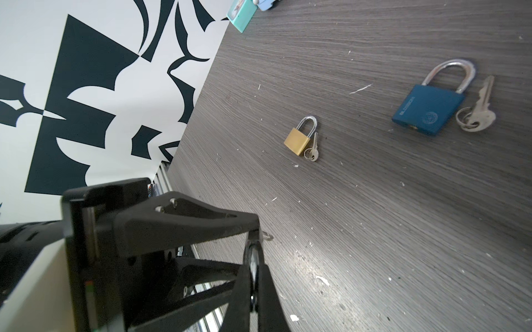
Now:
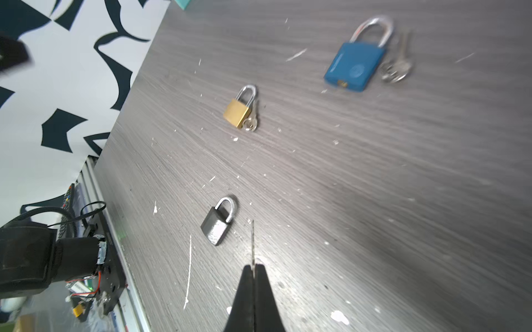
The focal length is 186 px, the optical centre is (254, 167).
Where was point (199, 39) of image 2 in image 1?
[258, 64]
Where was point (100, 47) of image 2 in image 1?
[171, 72]
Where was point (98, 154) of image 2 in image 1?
[169, 160]
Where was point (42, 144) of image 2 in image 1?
[132, 153]
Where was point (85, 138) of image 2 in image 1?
[159, 147]
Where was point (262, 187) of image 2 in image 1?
[323, 214]
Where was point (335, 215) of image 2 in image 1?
[400, 255]
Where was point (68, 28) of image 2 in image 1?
[150, 60]
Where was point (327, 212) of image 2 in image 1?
[391, 250]
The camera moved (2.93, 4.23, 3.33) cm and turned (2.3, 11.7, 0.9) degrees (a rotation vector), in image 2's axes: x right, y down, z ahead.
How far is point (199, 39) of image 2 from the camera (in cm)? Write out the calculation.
In image 1: (258, 64)
Lens distortion: small, but non-square pixels can throw off triangulation
Depth by eye ≈ 34.5 cm
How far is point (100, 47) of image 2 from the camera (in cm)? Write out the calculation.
In image 1: (171, 72)
Lens distortion: small, but non-square pixels can throw off triangulation
Depth by eye ≈ 46.0 cm
